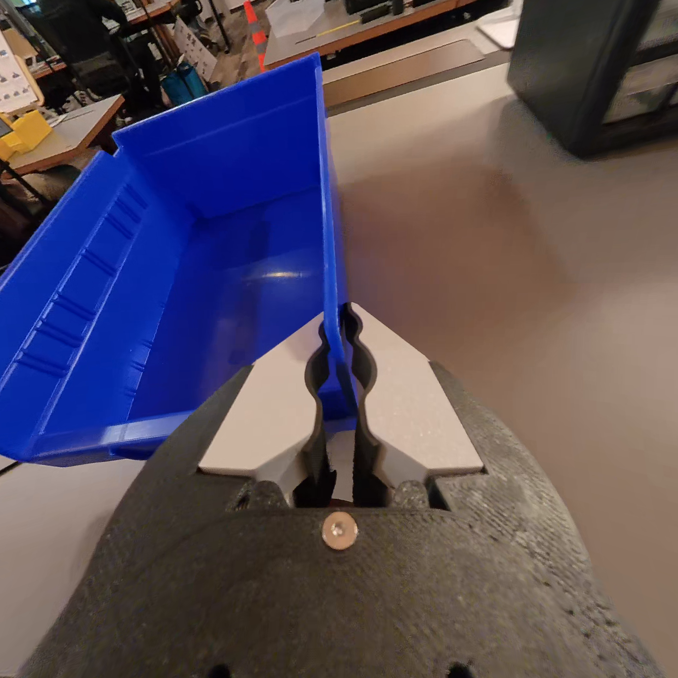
### Estimate depth: the spot at pixel (320, 49). Answer in a sentence.
The distance from the camera to the spot at pixel (320, 49) comes out to 1.274 m.

### Can you see whether the spot at pixel (584, 73) or the spot at pixel (644, 310) is farther from the camera? Answer in a sentence.
Measured from the camera, the farther of the spot at pixel (584, 73) and the spot at pixel (644, 310) is the spot at pixel (584, 73).

### What is the direct line distance between the spot at pixel (668, 551) and the spot at pixel (584, 73)? Answer in a sentence.
In the real scene, the spot at pixel (668, 551) and the spot at pixel (584, 73) are separated by 0.318 m, point to point.

### Give the depth of the spot at pixel (668, 551) relative to the camera. Answer in a sentence.
From the look of it, the spot at pixel (668, 551) is 0.125 m from the camera.

### Depth to the spot at pixel (364, 442), please. Answer in a sentence.
From the viewpoint of this photo, the spot at pixel (364, 442) is 0.072 m away.

### What depth does the camera see the spot at pixel (297, 297) at? Answer in a sentence.
From the lens, the spot at pixel (297, 297) is about 0.250 m away.

### Not the pixel distance, the real one: how far is the spot at pixel (364, 442) from the spot at pixel (644, 310)? Answer in a sentence.
The straight-line distance between the spot at pixel (364, 442) and the spot at pixel (644, 310) is 0.219 m.

